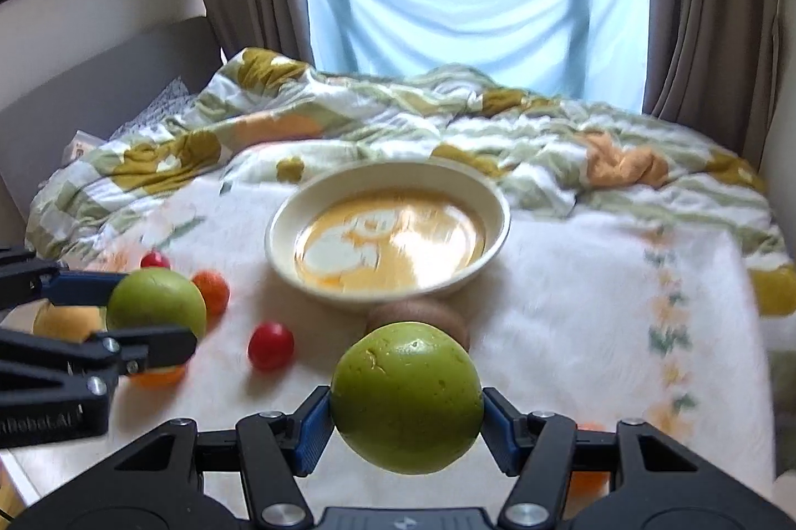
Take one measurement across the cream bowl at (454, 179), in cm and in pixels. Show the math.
Real size ≈ 18.6 cm
Opposite edges: (266, 255), (508, 208)
Apparent size = √((508 - 266)² + (255 - 208)²) = 247 px
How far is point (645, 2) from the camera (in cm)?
89.9
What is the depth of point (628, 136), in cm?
86.3
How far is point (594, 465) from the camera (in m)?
0.083
